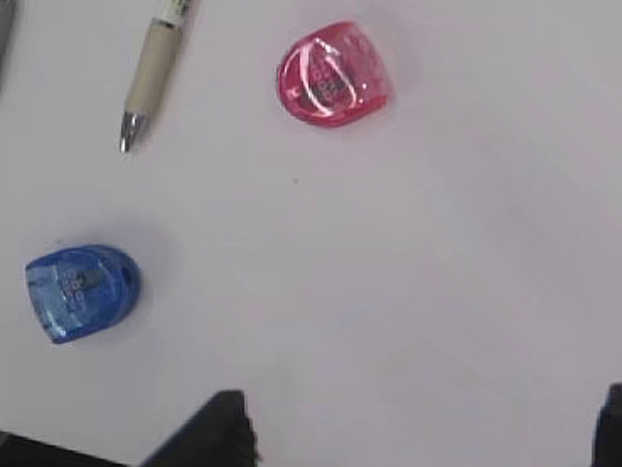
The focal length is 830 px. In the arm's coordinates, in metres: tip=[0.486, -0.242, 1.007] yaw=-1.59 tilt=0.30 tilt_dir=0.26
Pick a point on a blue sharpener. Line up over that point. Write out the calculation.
Blue sharpener: pixel (83, 287)
Going straight down, the gripper lands at: (453, 227)
Offset right in the image ≈ -0.148 m
Offset up in the image ≈ -0.023 m
Image right, in the arm's axes = (cos(yaw), sin(yaw)) = (cos(-1.59), sin(-1.59)) = (-0.019, -1.000)
Image up, in the arm's axes = (-sin(yaw), cos(yaw)) = (1.000, -0.019)
Move = offset right * image right + offset up * image up = -0.148 * (-0.019, -1.000) + (-0.023) * (1.000, -0.019) = (-0.020, 0.148) m
New position = tip + move = (0.486, -0.242) + (-0.020, 0.148) = (0.466, -0.094) m
Distance to move = sqrt((-0.020)^2 + 0.148^2) = 0.149 m
Already lined up (within 0.02 m)? 0.149 >= 0.02, so no
